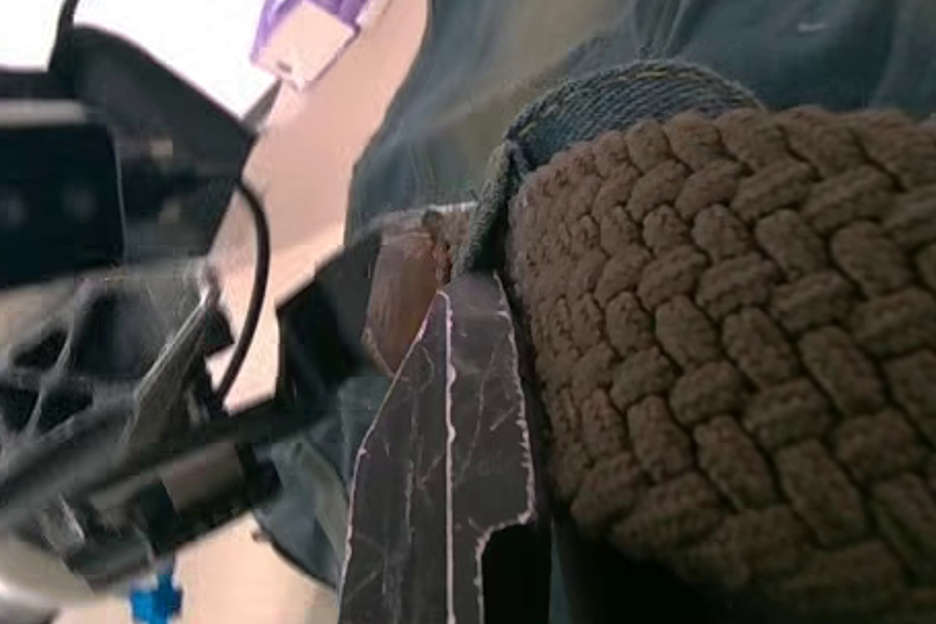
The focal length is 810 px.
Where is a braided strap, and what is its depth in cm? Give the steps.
Location: (832, 336)
Edges: (817, 112), (817, 616)
Span in pixels = 616 - 112 = 504 px
Real span ~ 4.0 cm
Distance = focal length * real span / span in pixels = 810 * 4.0 / 504 = 6.4 cm
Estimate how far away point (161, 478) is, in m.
0.15
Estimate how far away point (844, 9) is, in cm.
21.7
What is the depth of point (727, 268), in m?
0.07
